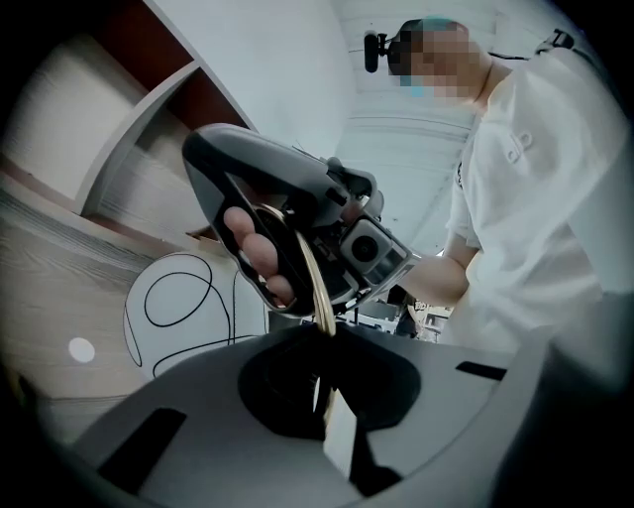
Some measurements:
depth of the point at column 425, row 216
252 centimeters
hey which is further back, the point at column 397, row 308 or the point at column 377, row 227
the point at column 397, row 308
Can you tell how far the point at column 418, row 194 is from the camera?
211 centimeters
